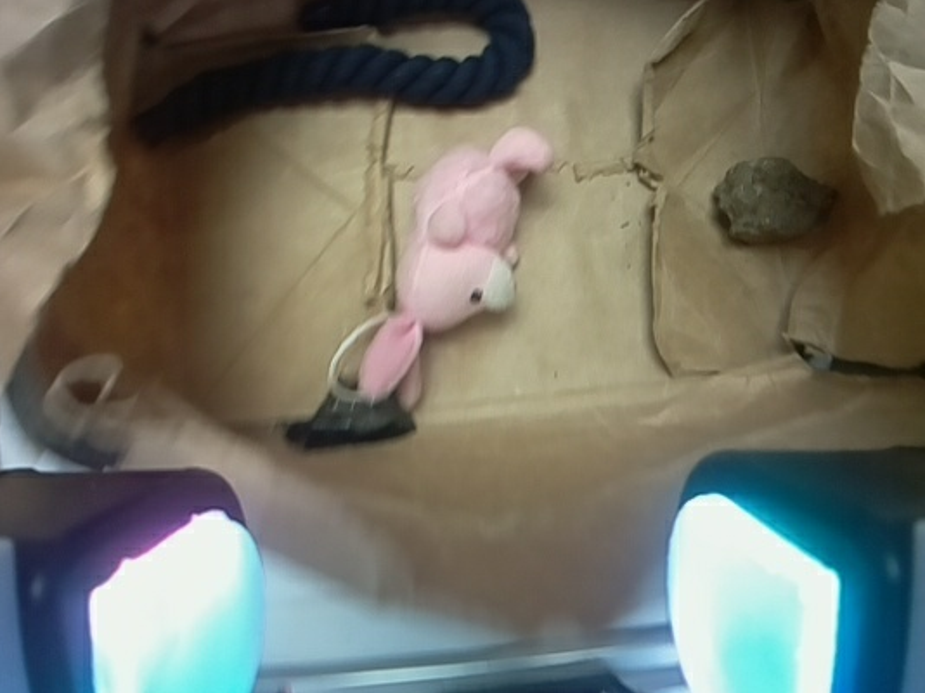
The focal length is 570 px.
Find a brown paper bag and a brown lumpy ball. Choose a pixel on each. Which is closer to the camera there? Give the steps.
Brown paper bag: pixel (886, 73), depth ~ 13.3 cm
Brown lumpy ball: pixel (769, 201), depth ~ 19.9 cm
Compare the depths: 13.3 < 19.9
Closer to the camera: brown paper bag
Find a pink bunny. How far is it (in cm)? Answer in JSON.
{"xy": [456, 253], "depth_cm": 18.9}
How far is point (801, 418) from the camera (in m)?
0.162
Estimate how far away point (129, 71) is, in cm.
20.1
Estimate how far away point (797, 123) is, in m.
0.215
